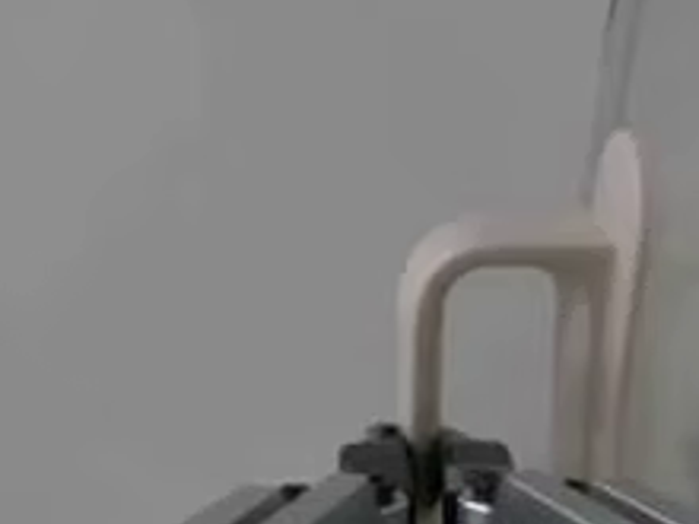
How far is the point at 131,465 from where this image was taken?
0.676 meters

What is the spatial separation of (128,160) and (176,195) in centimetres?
3.4

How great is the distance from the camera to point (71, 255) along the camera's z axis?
63.3cm

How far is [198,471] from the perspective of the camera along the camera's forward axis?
0.673 metres

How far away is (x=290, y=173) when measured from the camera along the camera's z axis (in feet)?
1.982

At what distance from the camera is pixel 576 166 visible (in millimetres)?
588

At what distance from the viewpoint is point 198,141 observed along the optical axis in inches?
23.73

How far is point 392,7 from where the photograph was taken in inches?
22.40

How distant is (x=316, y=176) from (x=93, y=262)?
14.6 centimetres

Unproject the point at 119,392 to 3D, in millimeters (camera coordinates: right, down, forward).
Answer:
(-144, 80, 660)

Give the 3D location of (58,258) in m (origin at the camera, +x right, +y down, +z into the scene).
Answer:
(-0.175, -0.003, 0.634)

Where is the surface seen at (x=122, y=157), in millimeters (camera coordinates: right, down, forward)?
(-132, -62, 609)

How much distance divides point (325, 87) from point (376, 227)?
0.087 metres

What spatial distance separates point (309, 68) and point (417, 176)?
0.285 feet

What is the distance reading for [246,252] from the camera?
0.623 metres

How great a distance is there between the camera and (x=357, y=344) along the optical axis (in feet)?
2.083
